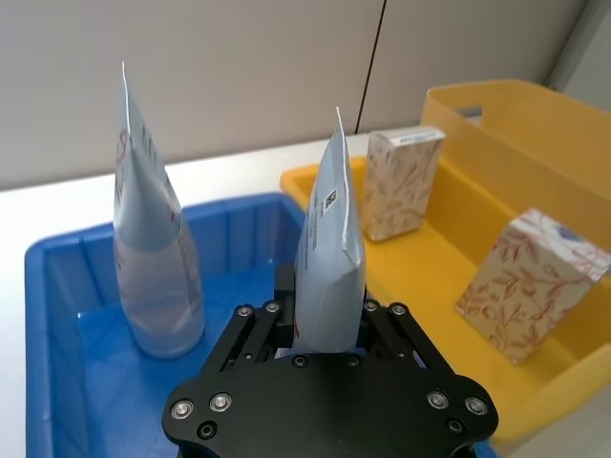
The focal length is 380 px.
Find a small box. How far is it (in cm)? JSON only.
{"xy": [539, 269], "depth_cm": 24.3}
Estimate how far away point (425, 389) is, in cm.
11.2
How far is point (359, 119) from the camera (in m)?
0.549
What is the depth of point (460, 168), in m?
0.359
